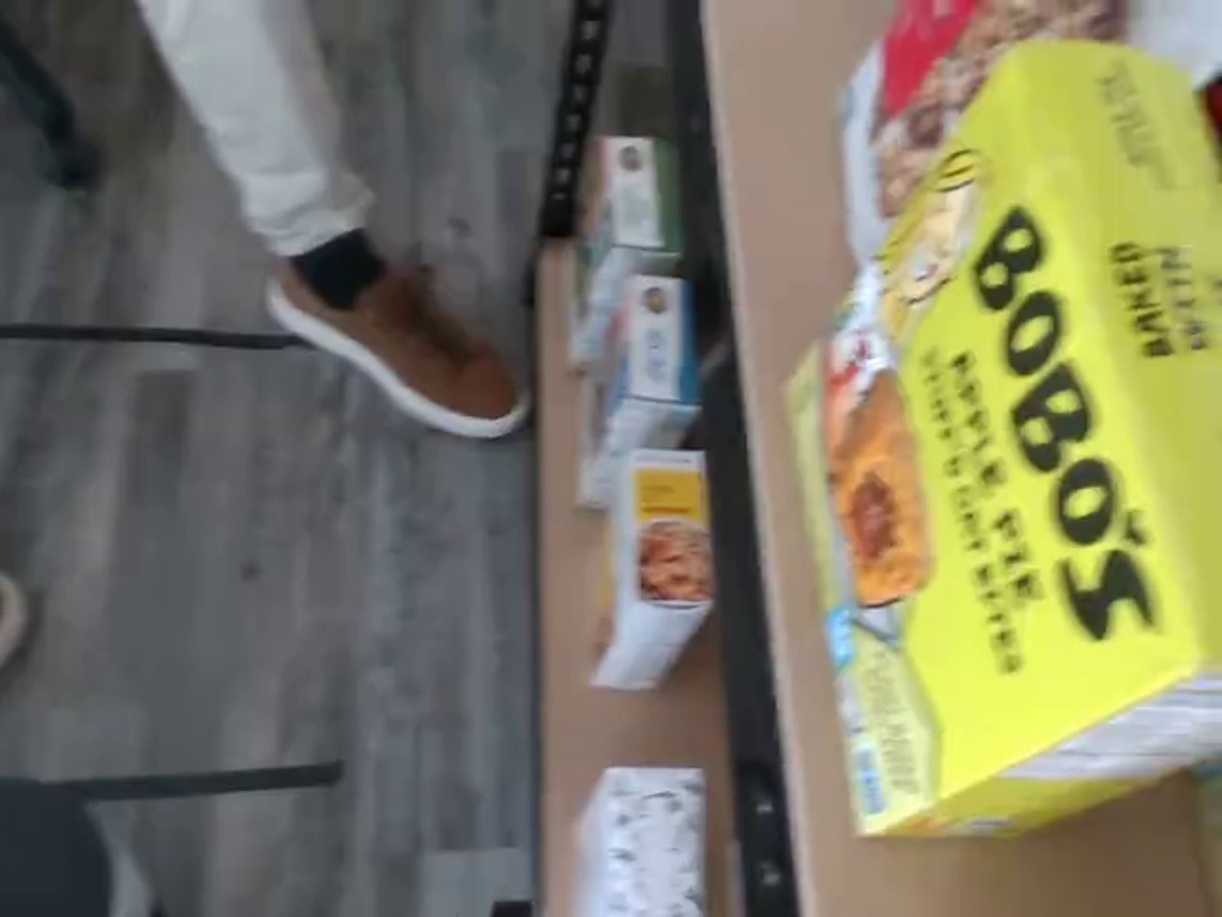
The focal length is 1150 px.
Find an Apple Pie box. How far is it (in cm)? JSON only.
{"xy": [1007, 438], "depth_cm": 26.2}
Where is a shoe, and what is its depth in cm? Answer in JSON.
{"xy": [447, 377], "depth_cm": 117.2}
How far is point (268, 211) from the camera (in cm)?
106.3
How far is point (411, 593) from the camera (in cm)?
111.1
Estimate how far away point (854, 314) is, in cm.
34.6
